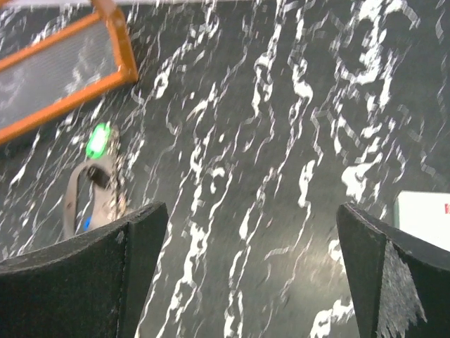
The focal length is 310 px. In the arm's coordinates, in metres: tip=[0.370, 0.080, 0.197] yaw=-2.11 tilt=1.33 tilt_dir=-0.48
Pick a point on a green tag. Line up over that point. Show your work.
Green tag: pixel (100, 134)
Spot straight below the gripper: (302, 265)
Offset right in the picture ≈ -0.264 m
Offset up in the picture ≈ 0.185 m
Picture right, in the arm's axes = (cos(yaw), sin(yaw)) = (cos(-2.11), sin(-2.11)) = (-0.513, -0.858)
Picture up, in the arm's axes = (-sin(yaw), cos(yaw)) = (0.858, -0.513)
Move = offset right × picture right + offset up × picture up = -0.264 × (-0.513, -0.858) + 0.185 × (0.858, -0.513) = (0.294, 0.132) m
New position = tip + move = (0.370, 0.080) + (0.294, 0.132) = (0.664, 0.212) m
Distance to move = √(0.294² + 0.132²) = 0.322 m
Lined up to begin with (within 0.02 m)? 0.322 ≥ 0.02, so no
